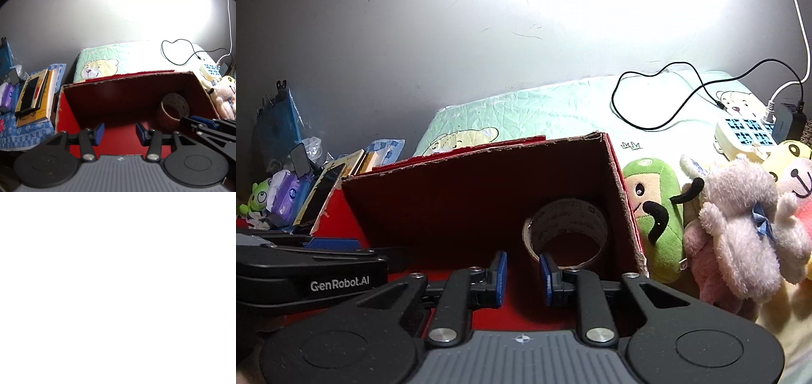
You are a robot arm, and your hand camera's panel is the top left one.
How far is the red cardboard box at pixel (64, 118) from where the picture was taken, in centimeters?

Its depth is about 18.7 centimeters.

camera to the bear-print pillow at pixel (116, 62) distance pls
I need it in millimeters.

Depth: 448 millimeters.

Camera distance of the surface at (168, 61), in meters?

Depth: 0.457 meters.

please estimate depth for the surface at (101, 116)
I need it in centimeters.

Somewhere near 30.1 centimeters.

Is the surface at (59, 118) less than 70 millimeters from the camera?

No.

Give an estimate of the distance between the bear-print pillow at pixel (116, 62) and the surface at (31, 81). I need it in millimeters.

I'd say 409 millimeters.

